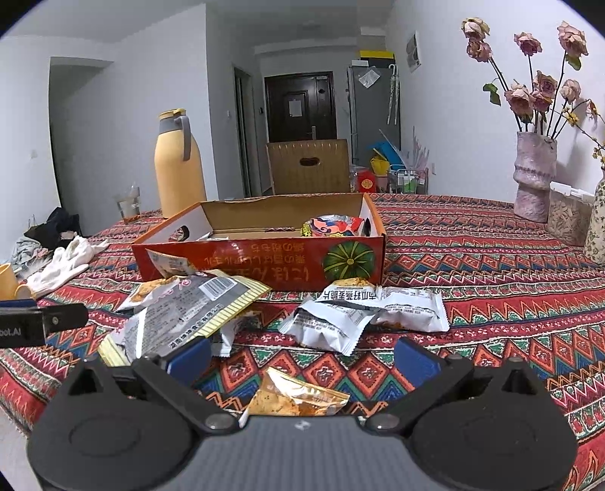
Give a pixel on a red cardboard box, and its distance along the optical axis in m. (265, 264), 0.314 m
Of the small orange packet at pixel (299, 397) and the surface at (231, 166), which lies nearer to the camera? the small orange packet at pixel (299, 397)
